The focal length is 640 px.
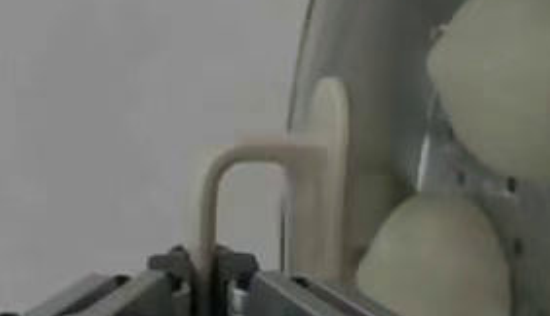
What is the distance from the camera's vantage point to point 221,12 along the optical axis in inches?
19.02

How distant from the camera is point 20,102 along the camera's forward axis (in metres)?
0.465

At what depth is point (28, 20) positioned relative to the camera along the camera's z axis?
1.507 feet

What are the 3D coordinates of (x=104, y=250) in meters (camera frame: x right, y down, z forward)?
(-0.132, 0.071, 0.487)

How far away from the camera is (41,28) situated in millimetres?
462

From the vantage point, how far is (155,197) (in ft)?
1.612

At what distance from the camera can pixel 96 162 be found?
0.480m

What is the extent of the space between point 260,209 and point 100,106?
0.483 ft

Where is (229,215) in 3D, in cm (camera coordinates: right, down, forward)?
(-3.7, 4.4, 50.6)

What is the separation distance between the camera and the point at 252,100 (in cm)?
49.9

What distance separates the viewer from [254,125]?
502 mm

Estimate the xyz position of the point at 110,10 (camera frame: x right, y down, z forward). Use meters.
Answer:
(-0.125, -0.112, 0.469)

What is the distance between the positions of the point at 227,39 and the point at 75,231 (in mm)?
187

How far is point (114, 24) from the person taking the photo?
0.471 m
